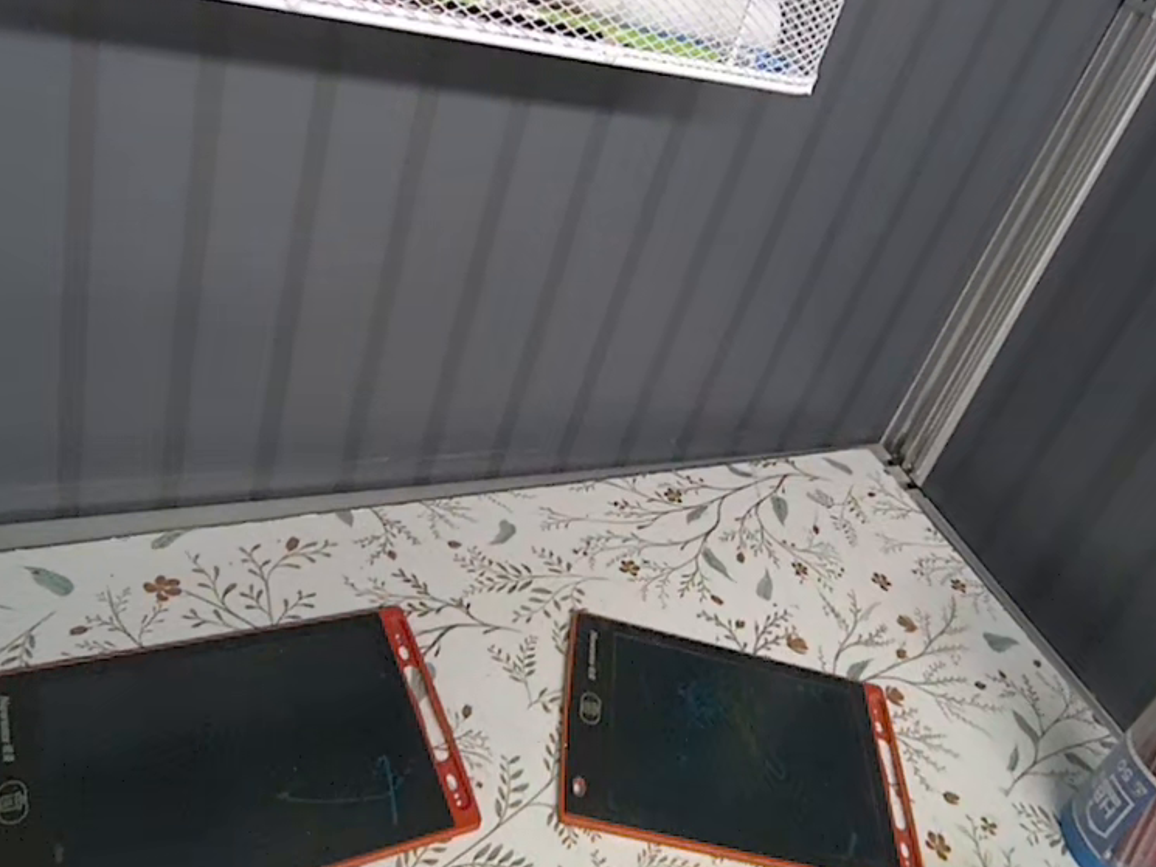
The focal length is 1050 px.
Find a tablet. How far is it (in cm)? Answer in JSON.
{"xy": [726, 753], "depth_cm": 63.7}
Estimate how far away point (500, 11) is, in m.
0.44
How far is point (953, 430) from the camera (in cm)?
97.3
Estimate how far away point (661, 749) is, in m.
0.62
